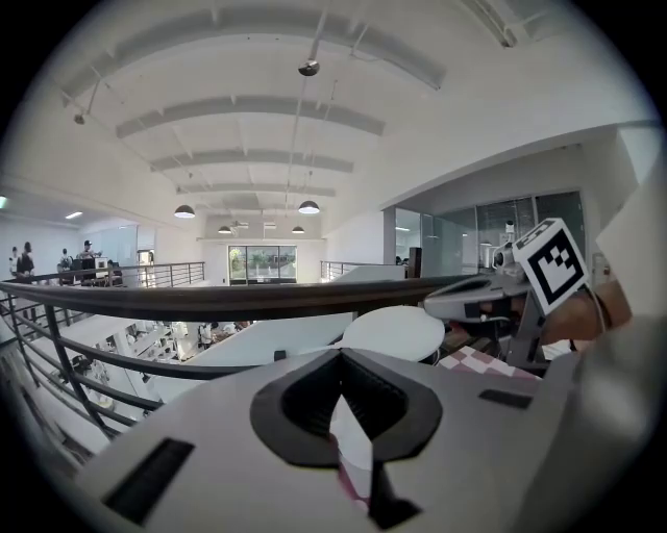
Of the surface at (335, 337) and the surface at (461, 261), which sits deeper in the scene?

surface at (461, 261)

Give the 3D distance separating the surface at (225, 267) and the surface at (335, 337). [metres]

5.85

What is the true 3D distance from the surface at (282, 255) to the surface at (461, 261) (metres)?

6.09

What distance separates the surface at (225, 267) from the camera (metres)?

5.66

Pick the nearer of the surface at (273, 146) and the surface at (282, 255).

surface at (273, 146)

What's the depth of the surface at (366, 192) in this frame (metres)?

3.57

